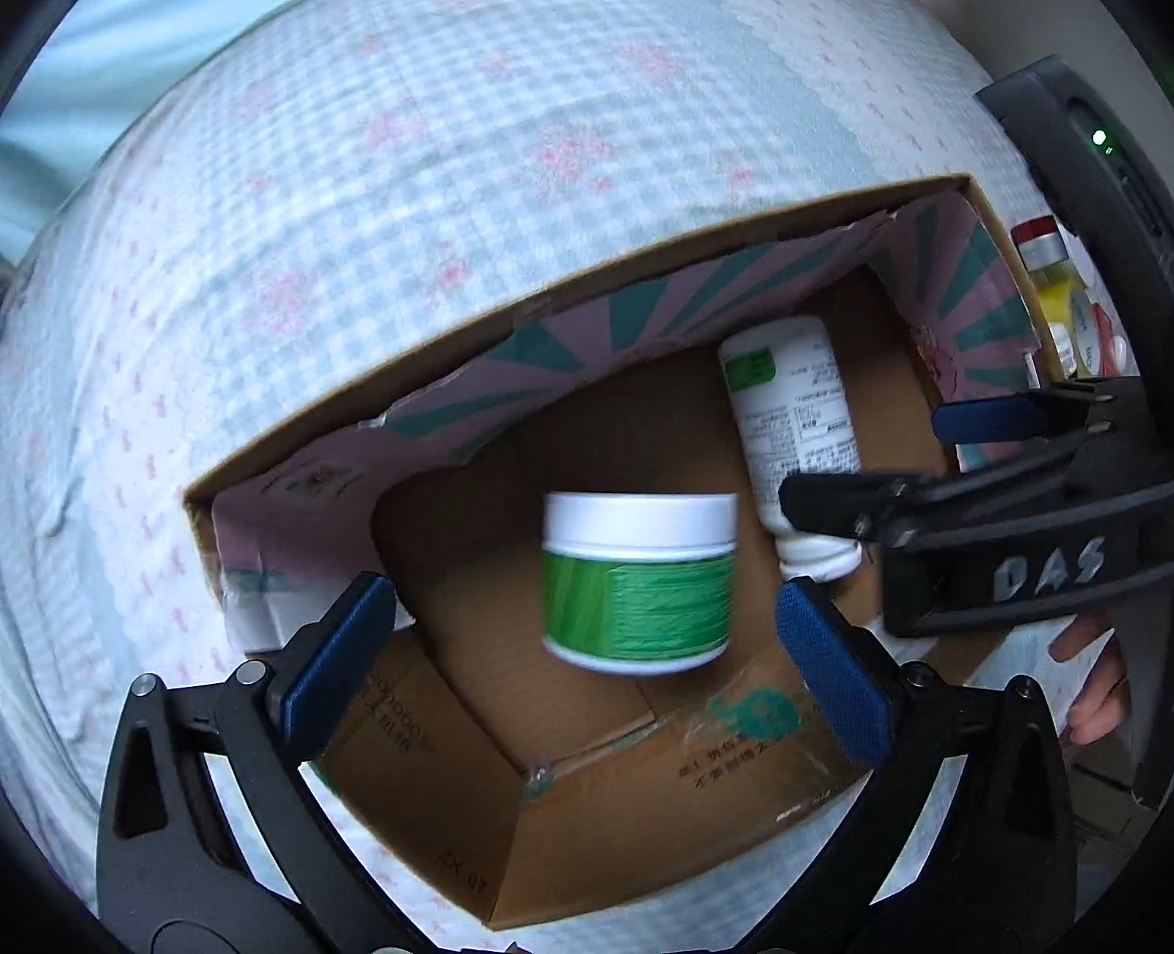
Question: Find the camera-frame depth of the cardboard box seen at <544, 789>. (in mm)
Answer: Roughly 170 mm from the viewpoint.

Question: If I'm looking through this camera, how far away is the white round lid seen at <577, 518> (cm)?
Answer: About 14 cm from the camera.

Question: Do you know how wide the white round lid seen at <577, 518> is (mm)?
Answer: I'd say 15 mm.

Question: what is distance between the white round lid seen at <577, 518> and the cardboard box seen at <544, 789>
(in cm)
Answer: Straight line: 14 cm.

